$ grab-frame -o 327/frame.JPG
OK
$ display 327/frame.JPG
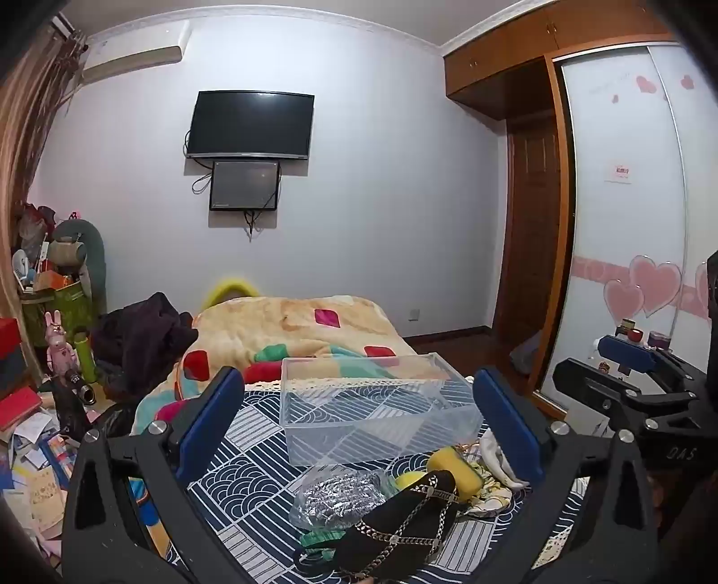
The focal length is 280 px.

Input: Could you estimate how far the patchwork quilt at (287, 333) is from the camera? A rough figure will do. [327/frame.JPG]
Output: 3 feet
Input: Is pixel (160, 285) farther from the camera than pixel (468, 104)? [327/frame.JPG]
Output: no
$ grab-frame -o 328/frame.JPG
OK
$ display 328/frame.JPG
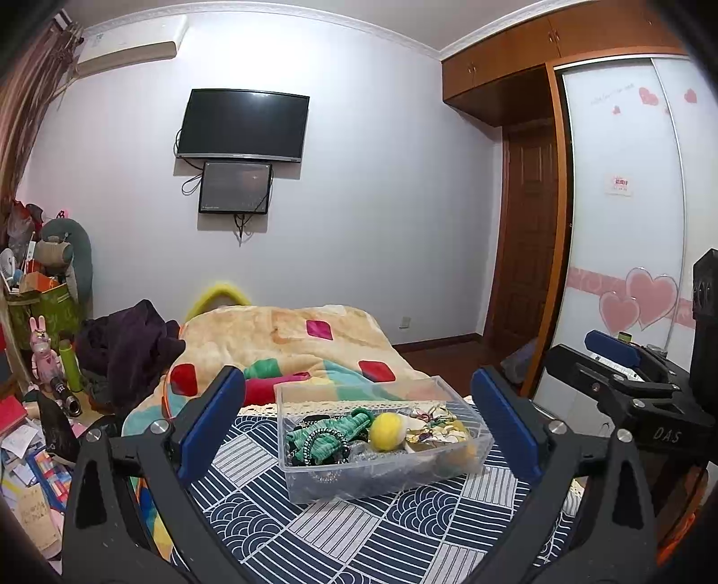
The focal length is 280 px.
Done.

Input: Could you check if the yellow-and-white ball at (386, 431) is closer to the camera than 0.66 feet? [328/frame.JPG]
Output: no
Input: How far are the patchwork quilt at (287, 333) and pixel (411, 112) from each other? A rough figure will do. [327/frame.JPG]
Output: 6 feet
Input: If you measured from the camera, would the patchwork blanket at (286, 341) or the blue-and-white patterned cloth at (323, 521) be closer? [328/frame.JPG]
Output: the blue-and-white patterned cloth
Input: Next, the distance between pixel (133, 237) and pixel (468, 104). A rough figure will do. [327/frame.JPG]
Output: 9 feet
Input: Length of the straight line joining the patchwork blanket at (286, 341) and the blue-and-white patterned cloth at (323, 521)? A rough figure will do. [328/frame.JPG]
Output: 2 feet
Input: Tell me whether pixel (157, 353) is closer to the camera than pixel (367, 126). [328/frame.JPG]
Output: yes
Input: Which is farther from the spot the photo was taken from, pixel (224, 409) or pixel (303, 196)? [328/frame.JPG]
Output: pixel (303, 196)
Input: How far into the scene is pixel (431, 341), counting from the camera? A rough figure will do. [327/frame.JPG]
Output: 7 feet
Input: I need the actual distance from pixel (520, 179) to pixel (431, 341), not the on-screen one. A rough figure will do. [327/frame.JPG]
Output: 5 feet
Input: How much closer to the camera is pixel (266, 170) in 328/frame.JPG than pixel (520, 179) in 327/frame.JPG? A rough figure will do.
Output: 2 feet
